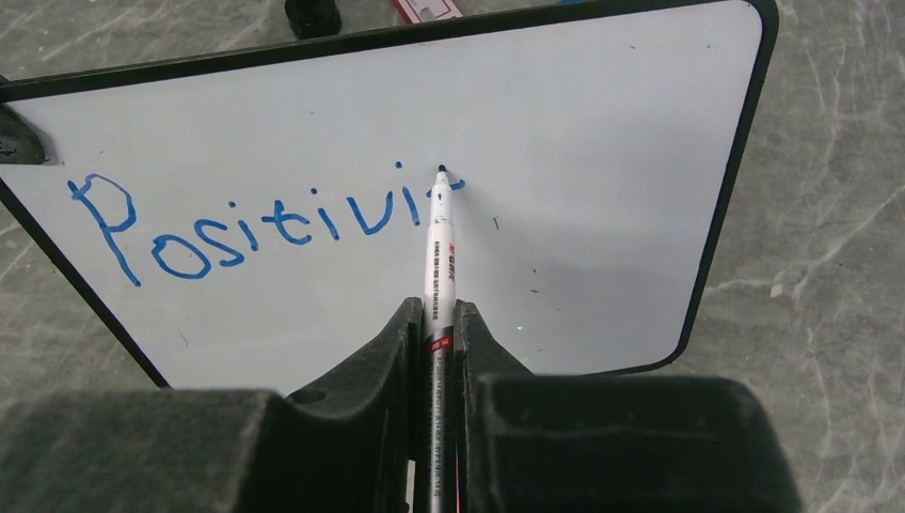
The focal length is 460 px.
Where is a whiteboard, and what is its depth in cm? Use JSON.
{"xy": [576, 107], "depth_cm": 17.7}
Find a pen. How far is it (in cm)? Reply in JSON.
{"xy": [434, 476], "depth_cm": 10.3}
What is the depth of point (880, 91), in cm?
36.6
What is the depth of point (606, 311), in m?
0.248
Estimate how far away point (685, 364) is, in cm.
31.4
